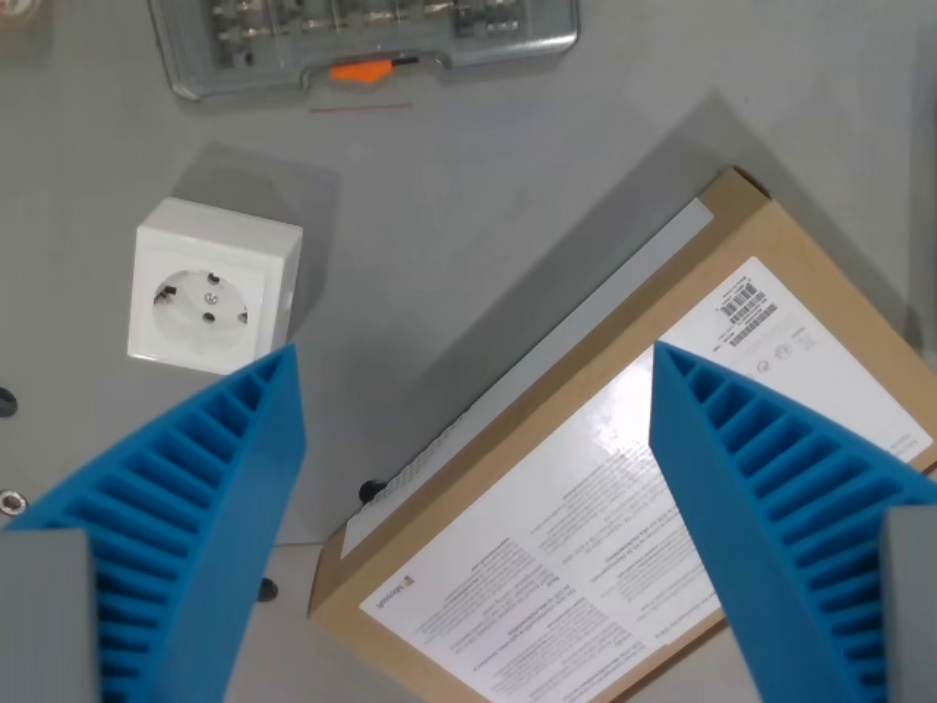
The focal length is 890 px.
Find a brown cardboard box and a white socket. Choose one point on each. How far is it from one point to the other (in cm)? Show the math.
Brown cardboard box: at (750, 226), depth: about 35.5 cm
White socket: at (213, 270), depth: about 37.0 cm
Gap across the image: about 21.9 cm
Depth gap = 37.0 - 35.5 = 1.5 cm
Total distance = sqrt(gap across the image^2 + depth gap^2) = sqrt(21.9^2 + 1.5^2) = 22.0 cm
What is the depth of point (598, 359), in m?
0.38
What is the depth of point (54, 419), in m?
0.46
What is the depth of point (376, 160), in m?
0.40
